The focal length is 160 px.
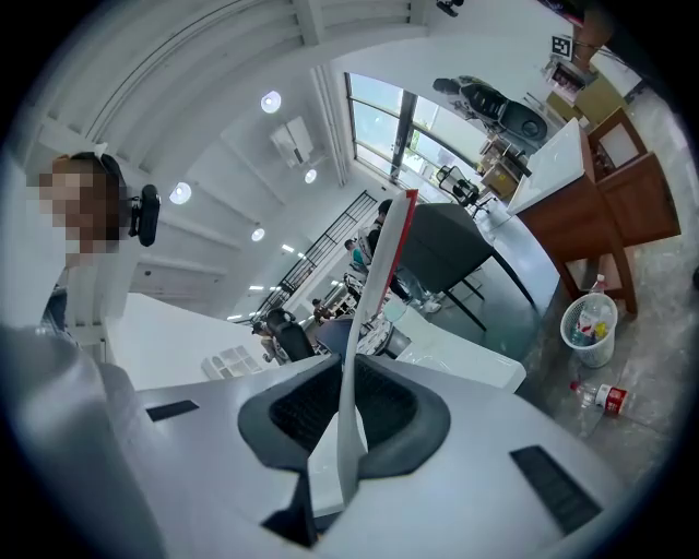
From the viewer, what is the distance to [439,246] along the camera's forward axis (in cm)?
71.0

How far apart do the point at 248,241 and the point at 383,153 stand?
5.248 meters

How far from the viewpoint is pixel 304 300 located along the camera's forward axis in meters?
5.915

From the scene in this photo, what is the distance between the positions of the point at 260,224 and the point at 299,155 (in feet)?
8.647

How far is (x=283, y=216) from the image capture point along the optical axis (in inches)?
223.87

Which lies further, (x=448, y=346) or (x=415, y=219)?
(x=415, y=219)

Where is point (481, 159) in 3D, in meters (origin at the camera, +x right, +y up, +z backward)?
(2.206, 1.955, -2.022)

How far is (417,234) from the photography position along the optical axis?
2.369ft

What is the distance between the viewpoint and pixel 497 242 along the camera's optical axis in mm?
1574

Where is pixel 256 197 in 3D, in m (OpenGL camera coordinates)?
(-2.899, 2.406, -4.409)

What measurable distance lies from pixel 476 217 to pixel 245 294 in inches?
303.55

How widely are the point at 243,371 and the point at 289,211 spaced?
531.4 cm

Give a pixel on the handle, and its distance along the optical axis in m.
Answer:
(376, 273), 0.118 m

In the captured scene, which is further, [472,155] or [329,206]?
[329,206]

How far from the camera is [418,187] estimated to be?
4.118 m

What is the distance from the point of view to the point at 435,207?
0.636 meters

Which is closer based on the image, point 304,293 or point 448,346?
point 448,346

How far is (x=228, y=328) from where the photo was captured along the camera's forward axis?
319.2 centimetres
